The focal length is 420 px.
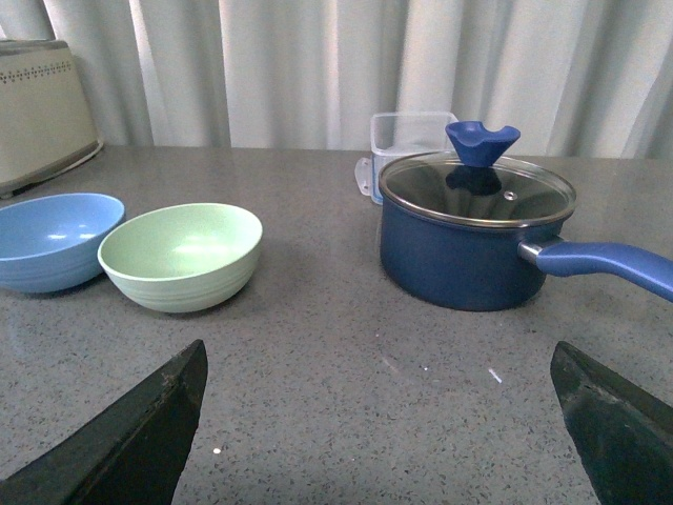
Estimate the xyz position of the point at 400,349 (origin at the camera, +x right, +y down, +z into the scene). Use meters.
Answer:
(0.049, 0.071, 0.325)

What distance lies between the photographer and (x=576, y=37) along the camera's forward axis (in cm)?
64.1

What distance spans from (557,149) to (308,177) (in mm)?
466

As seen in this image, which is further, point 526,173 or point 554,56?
point 554,56

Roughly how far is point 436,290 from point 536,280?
0.086 metres

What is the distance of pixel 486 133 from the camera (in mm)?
366

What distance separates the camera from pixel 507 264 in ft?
1.090

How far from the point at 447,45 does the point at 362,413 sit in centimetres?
60.7

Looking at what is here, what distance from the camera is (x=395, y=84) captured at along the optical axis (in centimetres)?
73.1

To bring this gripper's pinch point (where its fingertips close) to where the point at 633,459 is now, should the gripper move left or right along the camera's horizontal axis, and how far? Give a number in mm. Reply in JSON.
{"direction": "right", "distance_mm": 47}

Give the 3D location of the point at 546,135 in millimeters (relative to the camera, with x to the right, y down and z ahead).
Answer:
(368, -216, 732)

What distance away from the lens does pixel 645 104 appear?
684mm

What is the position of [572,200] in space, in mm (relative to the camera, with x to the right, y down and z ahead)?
(195, -47, 344)

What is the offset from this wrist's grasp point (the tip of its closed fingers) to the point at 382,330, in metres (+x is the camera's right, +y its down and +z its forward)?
(0.029, 0.037, 0.242)

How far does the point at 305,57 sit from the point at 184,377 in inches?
28.61

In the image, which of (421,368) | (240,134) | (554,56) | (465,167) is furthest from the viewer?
(240,134)

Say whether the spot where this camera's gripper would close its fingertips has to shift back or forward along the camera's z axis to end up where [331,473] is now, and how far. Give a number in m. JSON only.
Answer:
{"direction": "forward", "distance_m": 0.137}

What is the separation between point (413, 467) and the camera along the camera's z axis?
240 millimetres

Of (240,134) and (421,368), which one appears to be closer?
(421,368)

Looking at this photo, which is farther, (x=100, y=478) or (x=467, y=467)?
(x=467, y=467)

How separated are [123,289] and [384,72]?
1.883 feet

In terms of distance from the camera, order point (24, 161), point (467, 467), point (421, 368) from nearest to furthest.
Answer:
1. point (467, 467)
2. point (421, 368)
3. point (24, 161)

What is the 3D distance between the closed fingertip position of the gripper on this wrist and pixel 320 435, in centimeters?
18.2

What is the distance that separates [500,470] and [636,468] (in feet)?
0.616

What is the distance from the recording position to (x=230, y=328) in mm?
345

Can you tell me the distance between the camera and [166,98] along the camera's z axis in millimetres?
753

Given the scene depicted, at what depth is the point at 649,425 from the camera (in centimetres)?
7.3
